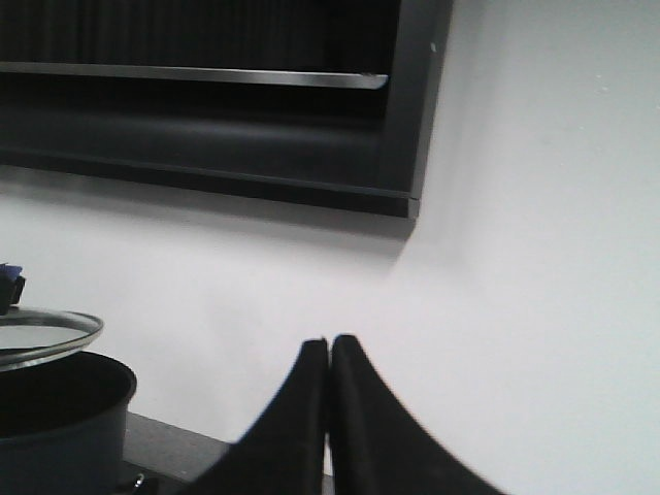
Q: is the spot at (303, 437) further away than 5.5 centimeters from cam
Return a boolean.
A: True
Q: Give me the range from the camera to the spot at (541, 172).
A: Roughly 50.2 centimeters.
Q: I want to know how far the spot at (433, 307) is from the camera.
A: Roughly 54.1 centimeters.
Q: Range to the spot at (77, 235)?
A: Roughly 69.5 centimeters.
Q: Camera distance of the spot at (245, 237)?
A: Roughly 61.1 centimeters.
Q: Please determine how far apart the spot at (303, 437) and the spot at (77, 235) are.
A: Roughly 71.6 centimeters.
